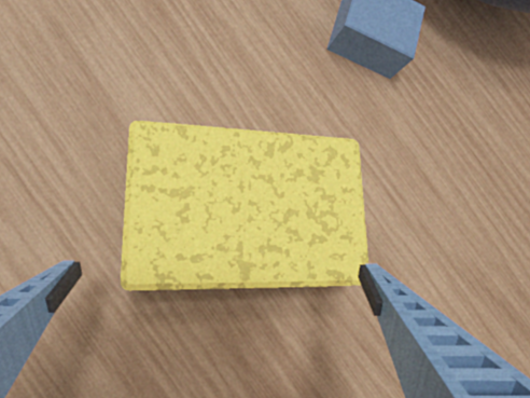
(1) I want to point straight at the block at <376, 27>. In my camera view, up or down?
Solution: Up
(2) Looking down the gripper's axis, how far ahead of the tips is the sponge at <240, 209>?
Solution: Approximately 2.8 centimeters
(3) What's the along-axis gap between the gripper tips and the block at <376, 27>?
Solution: Approximately 11.3 centimeters
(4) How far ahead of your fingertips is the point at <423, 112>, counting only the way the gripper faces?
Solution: Approximately 12.1 centimeters
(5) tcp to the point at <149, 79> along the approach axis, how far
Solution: Approximately 8.8 centimeters
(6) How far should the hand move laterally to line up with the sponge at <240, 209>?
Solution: Right 0.5 centimeters
